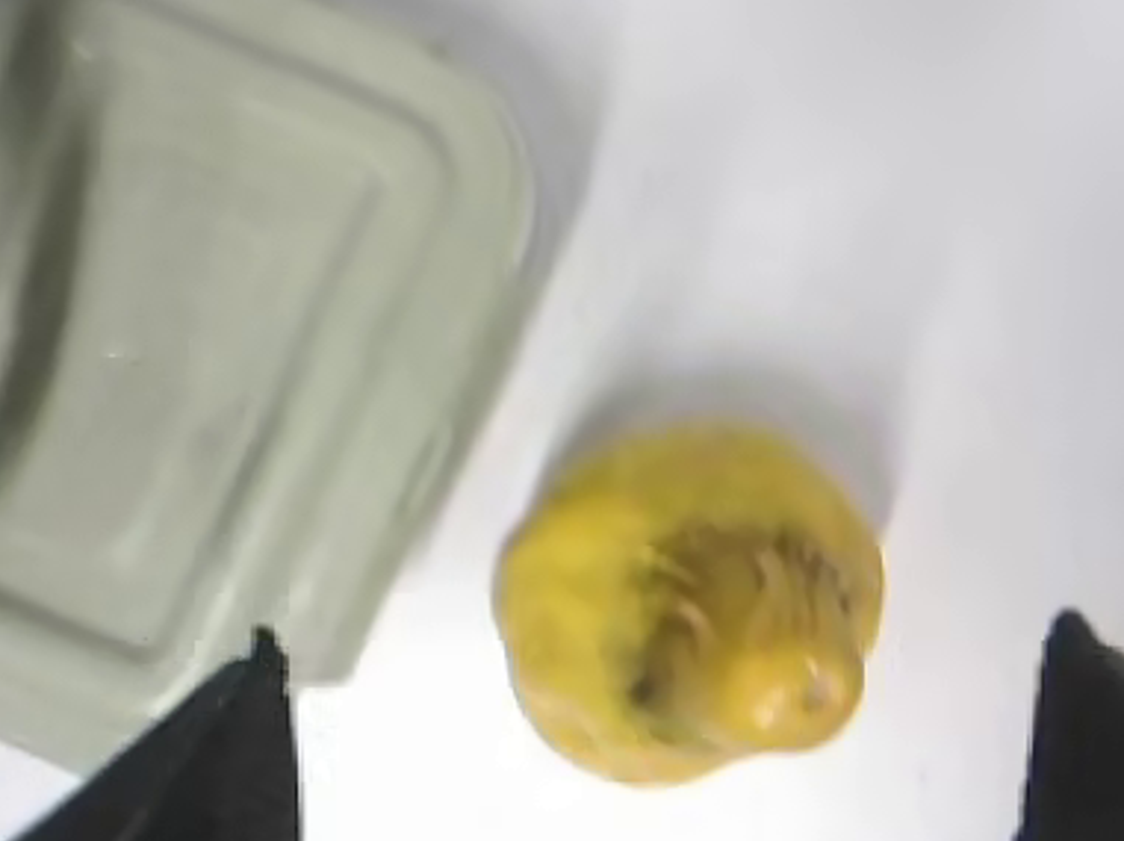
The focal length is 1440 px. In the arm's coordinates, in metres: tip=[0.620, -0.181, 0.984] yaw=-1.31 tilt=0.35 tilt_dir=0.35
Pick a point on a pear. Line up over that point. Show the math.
Pear: pixel (694, 603)
Where the gripper would land: (669, 522)
Error right in the picture ≈ 0.005 m
Error up in the picture ≈ -0.014 m
Picture right, in the arm's axes = (cos(yaw), sin(yaw)) = (cos(-1.31), sin(-1.31)) = (0.258, -0.966)
Picture up, in the arm's axes = (-sin(yaw), cos(yaw)) = (0.966, 0.258)
Move = error right * picture right + error up * picture up = 0.005 * (0.258, -0.966) + (-0.014) * (0.966, 0.258) = (-0.012, -0.008) m
New position = tip + move = (0.620, -0.181) + (-0.012, -0.008) = (0.608, -0.189) m
Distance to move = sqrt((-0.012)^2 + (-0.008)^2) = 0.014 m
Already lined up (within 0.02 m)? 0.014 < 0.02, so yes
